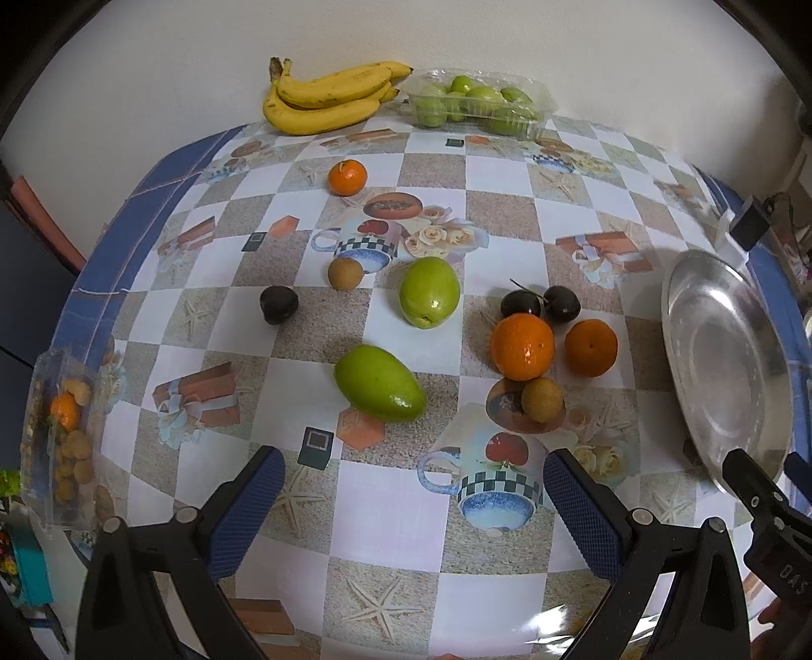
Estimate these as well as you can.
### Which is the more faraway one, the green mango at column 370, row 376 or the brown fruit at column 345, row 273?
brown fruit

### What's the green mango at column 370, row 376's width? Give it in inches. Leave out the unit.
1.4

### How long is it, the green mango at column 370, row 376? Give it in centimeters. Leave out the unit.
5.3

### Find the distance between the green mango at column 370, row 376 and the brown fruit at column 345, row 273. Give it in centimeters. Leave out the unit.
8.6

